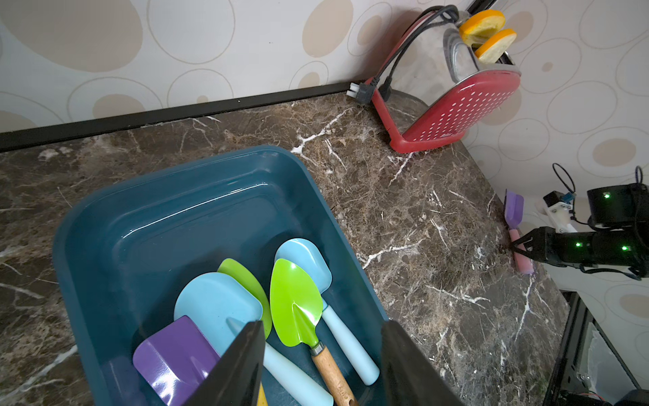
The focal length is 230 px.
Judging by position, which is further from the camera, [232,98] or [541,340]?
[541,340]

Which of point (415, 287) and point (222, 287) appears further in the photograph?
point (415, 287)

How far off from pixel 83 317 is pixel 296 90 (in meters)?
0.451

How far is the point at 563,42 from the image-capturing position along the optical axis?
1.629 ft

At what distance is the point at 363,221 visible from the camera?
40.9cm

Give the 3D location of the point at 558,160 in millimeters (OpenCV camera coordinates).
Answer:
(591, -98, 565)

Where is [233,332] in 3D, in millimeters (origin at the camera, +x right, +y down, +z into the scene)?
(-101, 138, 257)

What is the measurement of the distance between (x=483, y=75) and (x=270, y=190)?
39.4 cm

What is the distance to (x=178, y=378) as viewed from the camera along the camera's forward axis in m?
0.217

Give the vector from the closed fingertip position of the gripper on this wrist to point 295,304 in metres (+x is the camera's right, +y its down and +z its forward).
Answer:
(-0.033, 0.069, 0.189)

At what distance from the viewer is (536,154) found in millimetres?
592

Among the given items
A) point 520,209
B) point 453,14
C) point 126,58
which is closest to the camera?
point 126,58

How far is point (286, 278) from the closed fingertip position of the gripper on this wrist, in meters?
0.191

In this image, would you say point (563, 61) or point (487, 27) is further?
point (563, 61)

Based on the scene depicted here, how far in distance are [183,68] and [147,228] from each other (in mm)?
217

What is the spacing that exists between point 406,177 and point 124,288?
491 mm

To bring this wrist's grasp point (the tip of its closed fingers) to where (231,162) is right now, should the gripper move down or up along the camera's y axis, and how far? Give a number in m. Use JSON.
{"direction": "up", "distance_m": 0.097}

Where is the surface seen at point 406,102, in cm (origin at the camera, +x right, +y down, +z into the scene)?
(16.8, -18.6, 44.8)

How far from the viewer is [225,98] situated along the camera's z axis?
40.4 cm

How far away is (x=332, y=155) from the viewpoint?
43.3 cm

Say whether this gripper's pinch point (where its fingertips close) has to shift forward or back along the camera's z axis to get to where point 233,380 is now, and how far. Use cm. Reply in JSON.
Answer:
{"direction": "back", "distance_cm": 3.1}

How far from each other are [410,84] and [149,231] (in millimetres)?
478

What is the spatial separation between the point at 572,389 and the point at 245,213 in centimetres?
72.4

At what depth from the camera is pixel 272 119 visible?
15.92 inches

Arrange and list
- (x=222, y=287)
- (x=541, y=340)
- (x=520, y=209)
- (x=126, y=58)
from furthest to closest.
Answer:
(x=520, y=209)
(x=541, y=340)
(x=126, y=58)
(x=222, y=287)

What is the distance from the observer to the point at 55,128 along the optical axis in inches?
11.06

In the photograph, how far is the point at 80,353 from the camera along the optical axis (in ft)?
0.564
